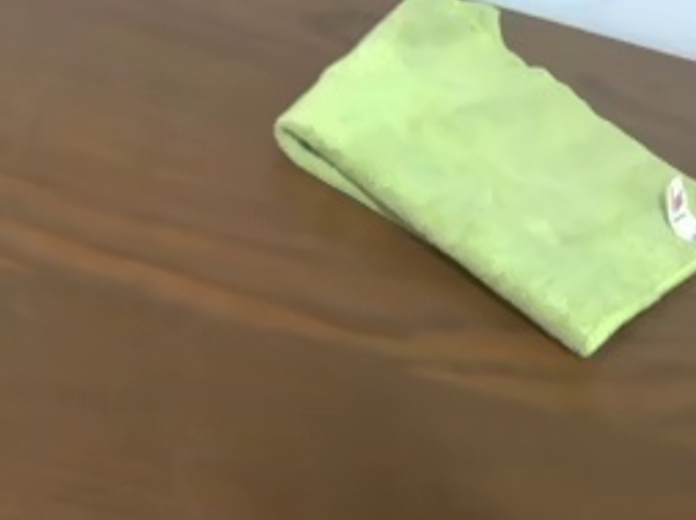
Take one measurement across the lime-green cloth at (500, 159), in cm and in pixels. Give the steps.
Physical size: about 18.5 cm
Edge pixels: (351, 55), (675, 282)
Size in pixels = sqrt((675 - 351)^2 + (282 - 55)^2) = 396 px
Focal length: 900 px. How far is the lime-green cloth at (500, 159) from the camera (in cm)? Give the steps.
Distance from the camera = focal length * physical size / size in pixels = 900 * 18.5 / 396 = 42.0 cm
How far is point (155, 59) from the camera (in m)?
0.447
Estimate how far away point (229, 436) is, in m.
0.292
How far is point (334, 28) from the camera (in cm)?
51.0
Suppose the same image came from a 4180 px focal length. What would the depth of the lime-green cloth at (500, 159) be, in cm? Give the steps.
Distance from the camera = focal length * physical size / size in pixels = 4180 * 18.5 / 396 = 195.3 cm
